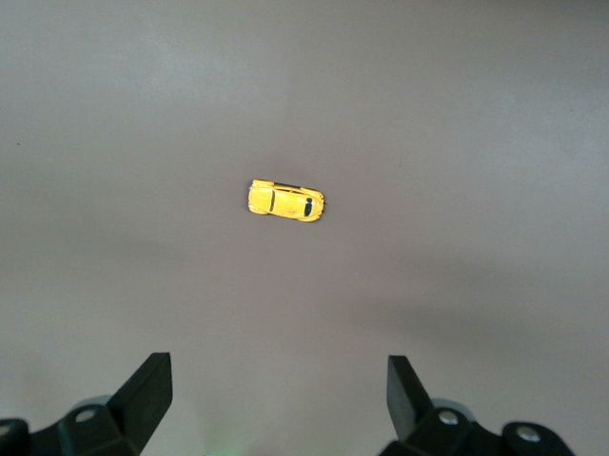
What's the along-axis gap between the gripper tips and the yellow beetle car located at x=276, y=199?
About 34.5 centimeters
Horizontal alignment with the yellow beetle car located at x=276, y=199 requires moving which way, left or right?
Left
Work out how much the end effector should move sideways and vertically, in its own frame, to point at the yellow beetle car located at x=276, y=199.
2.7 centimeters to the left, 6.2 centimeters up
